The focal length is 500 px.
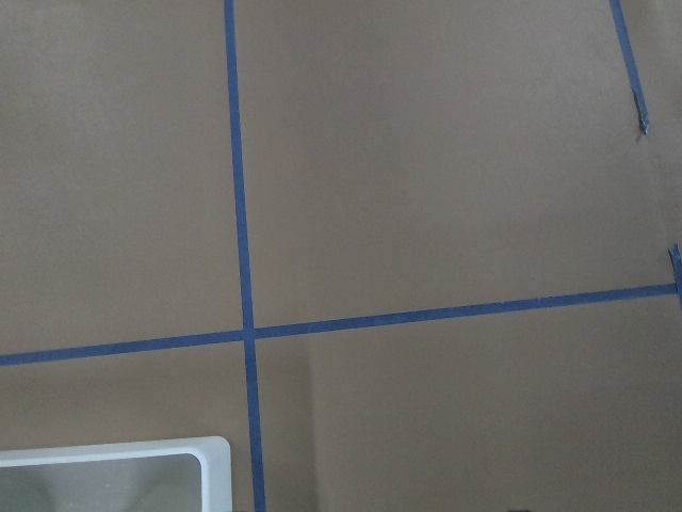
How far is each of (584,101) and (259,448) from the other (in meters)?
0.448

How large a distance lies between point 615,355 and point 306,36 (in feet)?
1.390

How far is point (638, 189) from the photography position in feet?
1.536

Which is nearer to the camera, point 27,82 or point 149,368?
point 149,368

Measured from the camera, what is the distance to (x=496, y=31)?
50.1 centimetres

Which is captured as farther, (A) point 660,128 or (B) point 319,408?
(A) point 660,128

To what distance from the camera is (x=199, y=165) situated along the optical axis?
0.481 metres

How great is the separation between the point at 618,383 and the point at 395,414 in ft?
0.652

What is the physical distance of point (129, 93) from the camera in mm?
496

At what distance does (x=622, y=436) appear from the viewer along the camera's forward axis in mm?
429

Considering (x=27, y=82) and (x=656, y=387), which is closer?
(x=656, y=387)

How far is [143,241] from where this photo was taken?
0.469 metres

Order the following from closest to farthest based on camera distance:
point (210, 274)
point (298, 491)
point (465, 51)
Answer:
1. point (298, 491)
2. point (210, 274)
3. point (465, 51)

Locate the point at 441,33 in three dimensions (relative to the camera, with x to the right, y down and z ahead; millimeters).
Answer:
(101, -228, 501)

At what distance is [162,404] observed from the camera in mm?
443

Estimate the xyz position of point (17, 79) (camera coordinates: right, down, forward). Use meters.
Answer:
(-0.330, -0.183, 0.501)

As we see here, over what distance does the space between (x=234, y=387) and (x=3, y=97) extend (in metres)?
0.375

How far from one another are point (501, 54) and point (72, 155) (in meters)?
0.436

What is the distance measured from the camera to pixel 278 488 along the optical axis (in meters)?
0.428

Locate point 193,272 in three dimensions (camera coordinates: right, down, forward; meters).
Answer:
(-0.138, 0.013, 0.463)

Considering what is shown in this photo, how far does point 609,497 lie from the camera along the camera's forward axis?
42.1 centimetres

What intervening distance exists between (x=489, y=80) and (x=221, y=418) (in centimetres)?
41.0

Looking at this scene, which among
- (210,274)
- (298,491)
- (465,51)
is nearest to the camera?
(298,491)
